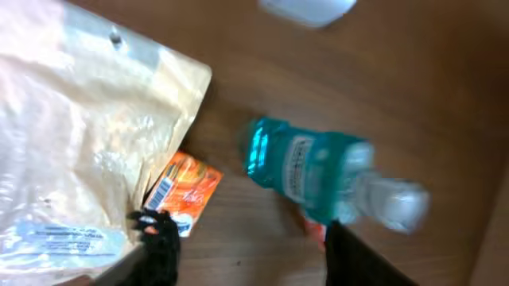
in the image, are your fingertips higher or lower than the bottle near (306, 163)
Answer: lower
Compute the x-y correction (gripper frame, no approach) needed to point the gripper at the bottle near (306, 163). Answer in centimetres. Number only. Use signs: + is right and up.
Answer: (4.0, -3.0)
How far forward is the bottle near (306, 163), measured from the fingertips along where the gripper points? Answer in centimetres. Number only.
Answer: 10.3
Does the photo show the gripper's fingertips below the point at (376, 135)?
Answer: yes
